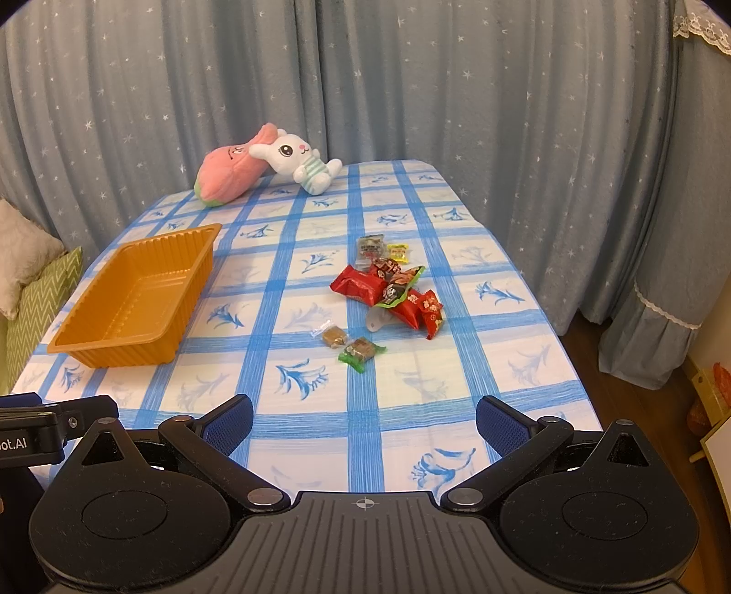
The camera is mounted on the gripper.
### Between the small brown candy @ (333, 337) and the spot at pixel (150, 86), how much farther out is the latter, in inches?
12.2

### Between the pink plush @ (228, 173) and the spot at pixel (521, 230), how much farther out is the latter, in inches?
19.6

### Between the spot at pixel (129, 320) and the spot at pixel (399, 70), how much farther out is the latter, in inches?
13.0

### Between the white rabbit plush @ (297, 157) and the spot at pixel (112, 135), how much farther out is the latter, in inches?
4.0

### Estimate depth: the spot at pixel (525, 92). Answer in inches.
32.1

